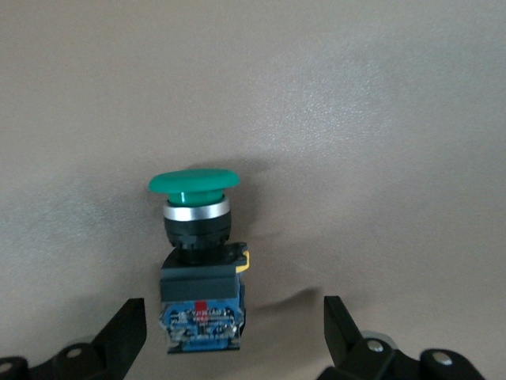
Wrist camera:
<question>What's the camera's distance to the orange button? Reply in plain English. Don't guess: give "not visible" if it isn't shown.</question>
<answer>not visible</answer>
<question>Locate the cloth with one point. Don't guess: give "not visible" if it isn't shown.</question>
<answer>not visible</answer>
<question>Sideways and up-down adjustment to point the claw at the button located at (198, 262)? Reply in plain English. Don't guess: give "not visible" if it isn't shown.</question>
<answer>1.4 cm to the left and 3.2 cm up should do it.</answer>
